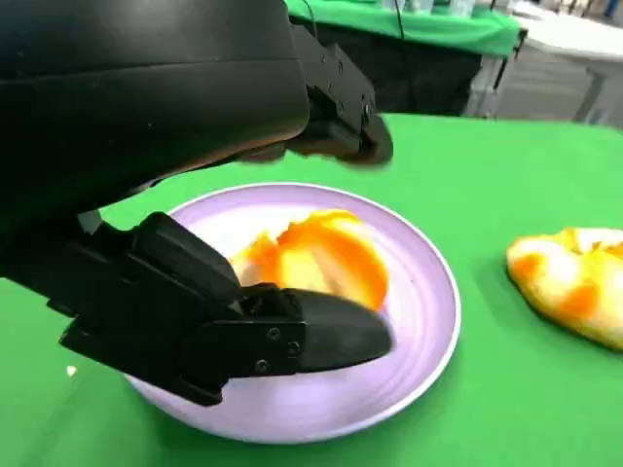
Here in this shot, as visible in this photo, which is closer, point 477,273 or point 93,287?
point 93,287

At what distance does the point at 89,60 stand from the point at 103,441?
16.7cm

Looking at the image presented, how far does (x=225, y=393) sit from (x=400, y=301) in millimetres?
117

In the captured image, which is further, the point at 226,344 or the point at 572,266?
the point at 572,266

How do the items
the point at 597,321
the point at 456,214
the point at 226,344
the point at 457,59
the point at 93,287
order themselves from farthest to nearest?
the point at 457,59 → the point at 456,214 → the point at 597,321 → the point at 226,344 → the point at 93,287

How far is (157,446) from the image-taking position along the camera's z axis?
164mm

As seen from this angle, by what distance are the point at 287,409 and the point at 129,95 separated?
6.30 inches

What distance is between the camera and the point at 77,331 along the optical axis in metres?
0.086

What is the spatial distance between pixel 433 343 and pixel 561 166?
1.142 feet

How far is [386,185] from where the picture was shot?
0.368 meters

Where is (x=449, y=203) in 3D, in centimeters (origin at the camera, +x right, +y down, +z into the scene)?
(12.1, -2.9, 35.0)

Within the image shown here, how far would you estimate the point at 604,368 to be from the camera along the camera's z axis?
216 mm

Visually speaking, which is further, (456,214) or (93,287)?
(456,214)

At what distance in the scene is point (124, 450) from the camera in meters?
0.161

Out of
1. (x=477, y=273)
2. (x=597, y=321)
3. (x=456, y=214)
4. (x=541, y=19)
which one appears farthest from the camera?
(x=541, y=19)

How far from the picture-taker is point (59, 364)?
0.191 metres

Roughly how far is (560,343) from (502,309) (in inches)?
1.43

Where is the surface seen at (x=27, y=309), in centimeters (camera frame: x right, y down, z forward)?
(-16.5, 4.3, 21.7)

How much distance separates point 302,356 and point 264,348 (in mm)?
12

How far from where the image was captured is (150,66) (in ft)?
0.203

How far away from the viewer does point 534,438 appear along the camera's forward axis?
180mm

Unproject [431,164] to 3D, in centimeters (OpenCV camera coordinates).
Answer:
(12.4, -7.6, 41.3)

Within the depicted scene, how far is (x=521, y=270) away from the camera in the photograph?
25.5 cm
